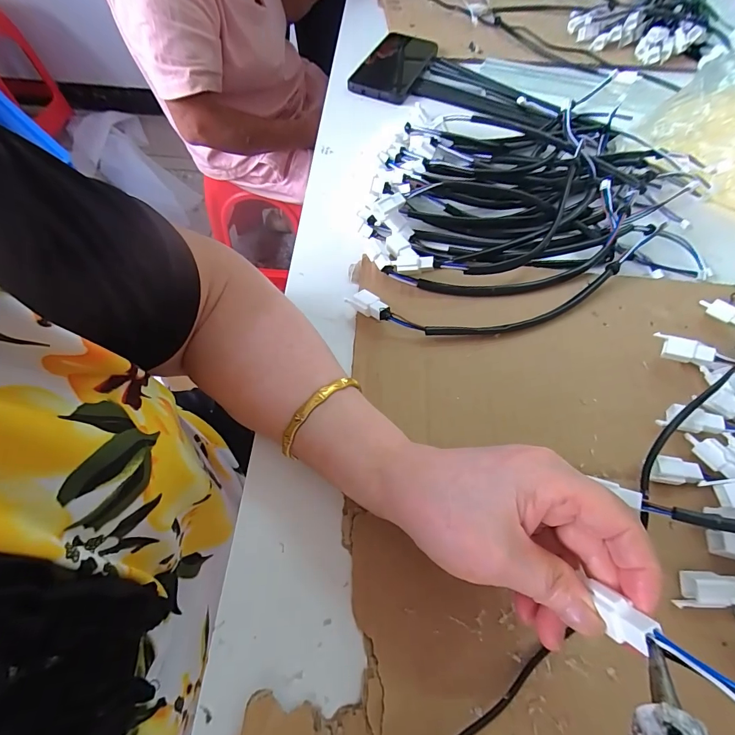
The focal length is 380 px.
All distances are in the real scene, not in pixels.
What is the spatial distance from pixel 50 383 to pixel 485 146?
0.462m

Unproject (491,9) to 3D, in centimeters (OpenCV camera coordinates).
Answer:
(22.6, -65.5, 69.4)

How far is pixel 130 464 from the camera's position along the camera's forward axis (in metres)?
0.167

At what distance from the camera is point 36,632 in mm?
141

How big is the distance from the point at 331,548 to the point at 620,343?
28.1cm

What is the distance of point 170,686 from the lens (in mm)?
216

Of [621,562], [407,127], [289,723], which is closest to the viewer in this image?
[621,562]

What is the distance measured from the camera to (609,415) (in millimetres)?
281

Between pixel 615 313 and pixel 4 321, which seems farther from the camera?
pixel 615 313

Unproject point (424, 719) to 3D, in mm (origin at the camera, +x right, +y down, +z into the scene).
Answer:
(28, 174, 188)

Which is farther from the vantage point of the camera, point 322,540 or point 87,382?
point 322,540

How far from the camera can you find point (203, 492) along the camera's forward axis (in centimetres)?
22.5

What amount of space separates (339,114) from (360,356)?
1.435 ft

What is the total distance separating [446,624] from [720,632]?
6.26 inches

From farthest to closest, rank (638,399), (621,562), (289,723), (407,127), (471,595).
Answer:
(407,127) → (638,399) → (471,595) → (289,723) → (621,562)

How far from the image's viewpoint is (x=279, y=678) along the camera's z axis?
197 millimetres

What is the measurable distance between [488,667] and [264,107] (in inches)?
38.64

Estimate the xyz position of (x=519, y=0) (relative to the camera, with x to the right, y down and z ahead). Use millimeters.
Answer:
(294, -712, 737)

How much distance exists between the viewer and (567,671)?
0.663ft

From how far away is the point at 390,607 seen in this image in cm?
21.2

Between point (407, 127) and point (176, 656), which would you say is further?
point (407, 127)

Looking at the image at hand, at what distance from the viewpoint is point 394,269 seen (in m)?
0.324
